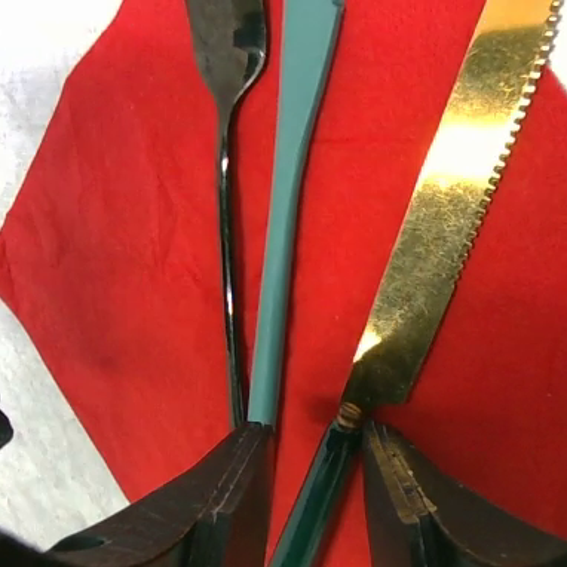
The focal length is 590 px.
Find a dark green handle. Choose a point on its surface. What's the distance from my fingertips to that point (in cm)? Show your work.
Where the fingertips would meet: pixel (306, 428), depth ≈ 14.9 cm
Dark green handle: pixel (296, 557), depth ≈ 17.0 cm
Ahead = object depth - fingertip depth = 17.0 - 14.9 = 2.1 cm
Right of the fingertips ≈ -0.3 cm
Down from the fingertips ≈ 4.0 cm
Distance = √(ahead² + right² + down²) = √(2.1² + (-0.3)² + 4.0²) = 4.5 cm
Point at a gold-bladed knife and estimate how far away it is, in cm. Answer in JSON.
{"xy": [514, 36], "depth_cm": 10.6}
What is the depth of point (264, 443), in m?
0.14
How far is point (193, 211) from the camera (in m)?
0.16
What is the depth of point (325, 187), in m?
0.14
